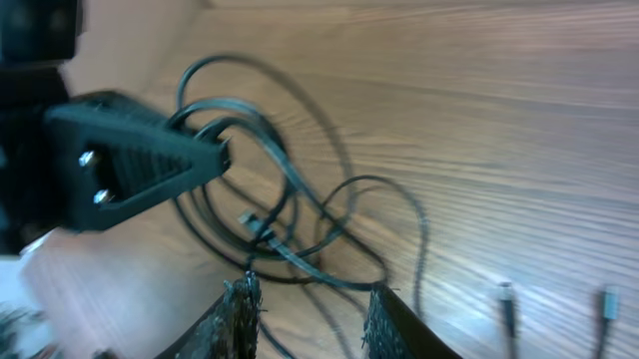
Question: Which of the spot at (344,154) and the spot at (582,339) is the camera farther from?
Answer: spot at (344,154)

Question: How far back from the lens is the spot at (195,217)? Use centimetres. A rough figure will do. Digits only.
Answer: 57

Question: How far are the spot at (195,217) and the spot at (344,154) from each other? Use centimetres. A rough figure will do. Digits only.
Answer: 29

